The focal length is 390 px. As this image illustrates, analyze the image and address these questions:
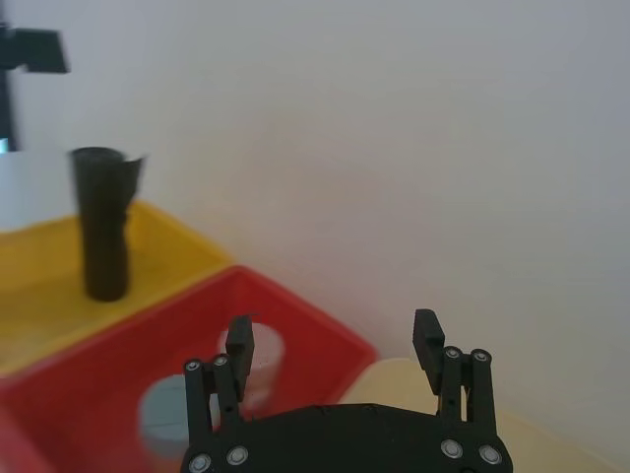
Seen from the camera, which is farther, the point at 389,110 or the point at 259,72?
the point at 259,72

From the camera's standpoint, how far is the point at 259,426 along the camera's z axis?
0.107m

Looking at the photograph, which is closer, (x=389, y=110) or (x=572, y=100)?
(x=572, y=100)

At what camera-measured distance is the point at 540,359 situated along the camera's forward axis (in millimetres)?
311

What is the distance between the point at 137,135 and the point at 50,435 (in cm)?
39.5

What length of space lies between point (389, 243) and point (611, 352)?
0.186m

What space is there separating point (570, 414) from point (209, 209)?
43.8 cm

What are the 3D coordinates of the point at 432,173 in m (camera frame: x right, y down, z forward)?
(0.095, -0.051, 0.317)

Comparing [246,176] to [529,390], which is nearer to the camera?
[529,390]

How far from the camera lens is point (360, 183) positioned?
0.362m

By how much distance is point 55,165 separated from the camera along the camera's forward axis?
2.057ft

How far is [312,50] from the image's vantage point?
0.346 m

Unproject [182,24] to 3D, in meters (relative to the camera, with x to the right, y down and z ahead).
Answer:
(-0.151, -0.239, 0.431)

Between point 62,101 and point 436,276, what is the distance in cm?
64.5

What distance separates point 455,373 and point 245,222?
1.210 feet

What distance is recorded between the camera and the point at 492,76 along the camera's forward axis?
0.266 m

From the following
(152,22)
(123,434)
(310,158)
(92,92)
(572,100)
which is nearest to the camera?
(572,100)

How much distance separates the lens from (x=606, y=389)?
0.944 feet

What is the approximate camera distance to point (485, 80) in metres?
0.269

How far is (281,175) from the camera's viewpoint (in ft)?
1.381

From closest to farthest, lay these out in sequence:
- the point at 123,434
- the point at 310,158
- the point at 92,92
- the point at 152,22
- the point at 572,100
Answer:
the point at 572,100, the point at 123,434, the point at 310,158, the point at 152,22, the point at 92,92

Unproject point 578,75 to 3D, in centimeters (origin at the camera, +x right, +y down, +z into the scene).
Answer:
(16.1, -10.0, 23.6)

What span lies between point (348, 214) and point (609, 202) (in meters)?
0.208
